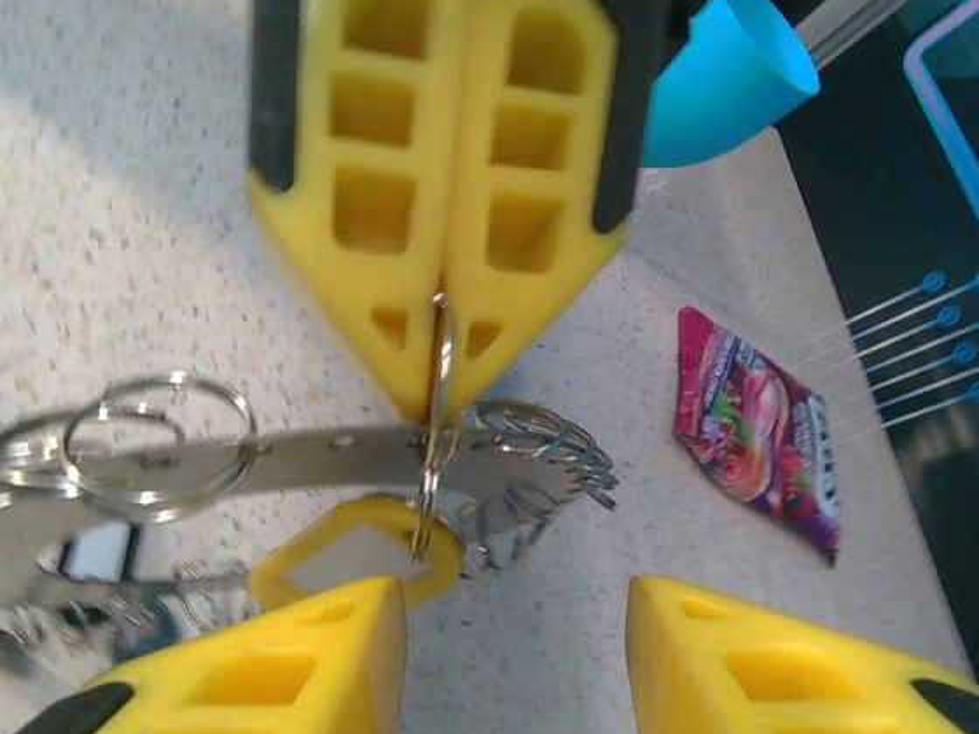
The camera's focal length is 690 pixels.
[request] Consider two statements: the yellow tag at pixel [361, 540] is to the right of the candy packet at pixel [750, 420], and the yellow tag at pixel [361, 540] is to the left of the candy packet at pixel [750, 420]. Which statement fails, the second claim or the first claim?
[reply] The first claim.
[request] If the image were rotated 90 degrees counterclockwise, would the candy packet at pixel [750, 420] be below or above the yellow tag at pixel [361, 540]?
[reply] Above.
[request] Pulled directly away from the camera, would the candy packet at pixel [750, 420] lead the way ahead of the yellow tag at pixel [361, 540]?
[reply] Yes.
